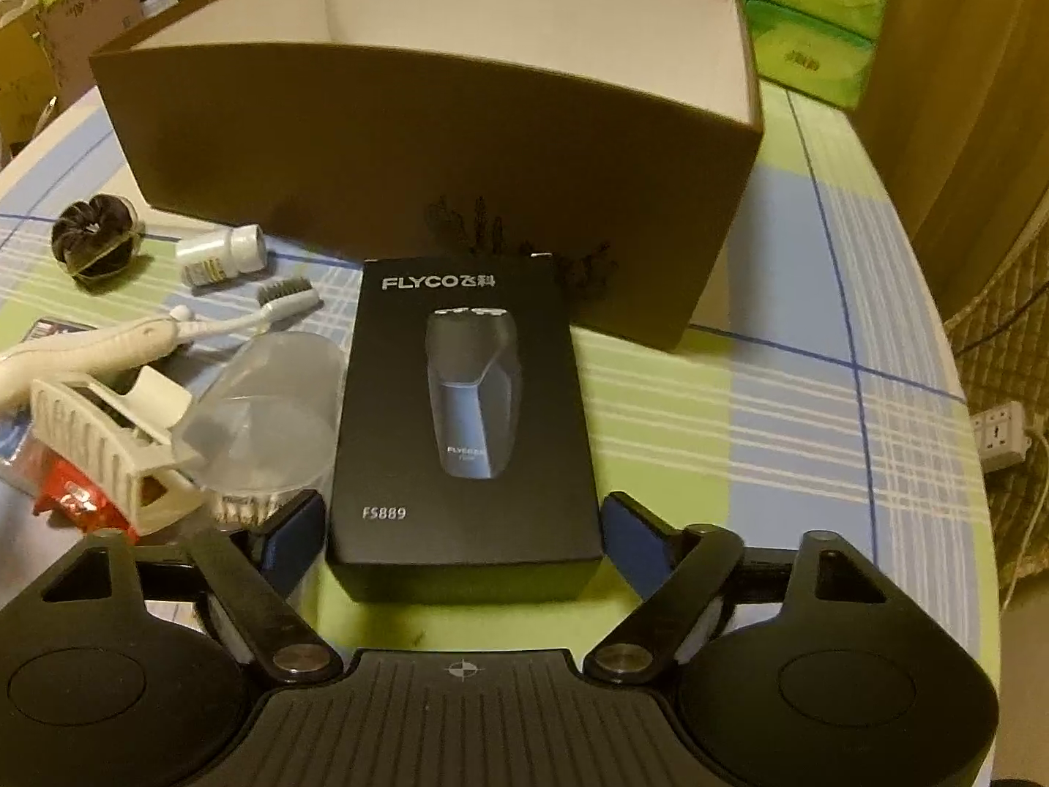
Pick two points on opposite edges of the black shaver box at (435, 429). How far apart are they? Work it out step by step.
Actual span ≈ 7.6 cm
Endpoints: (339, 431), (585, 427)
Span in pixels = √((585 - 339)² + (431 - 427)²) = 246 px
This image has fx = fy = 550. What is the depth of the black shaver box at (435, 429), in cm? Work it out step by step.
Depth = focal length · actual span / span in pixels = 550 · 7.6 / 246 = 17.0 cm
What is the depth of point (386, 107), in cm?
19.3
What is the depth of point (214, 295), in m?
0.273
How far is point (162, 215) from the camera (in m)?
0.316
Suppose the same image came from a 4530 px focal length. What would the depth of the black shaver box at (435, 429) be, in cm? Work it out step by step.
Depth = focal length · actual span / span in pixels = 4530 · 7.6 / 246 = 140.0 cm
